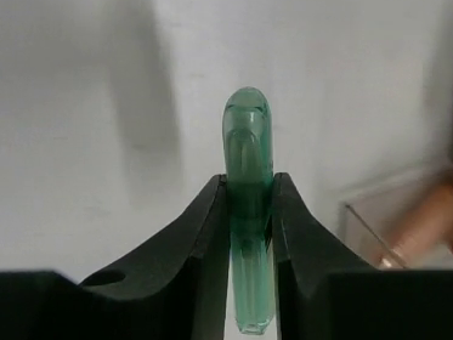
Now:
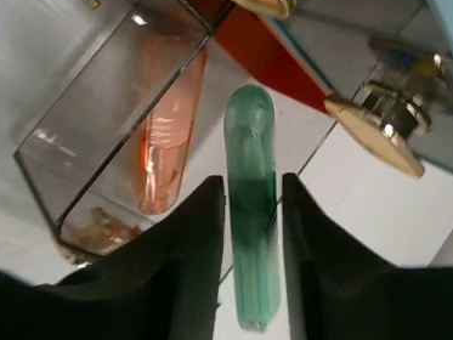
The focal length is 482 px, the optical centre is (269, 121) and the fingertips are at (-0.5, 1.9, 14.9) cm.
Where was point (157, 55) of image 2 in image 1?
[439, 198]
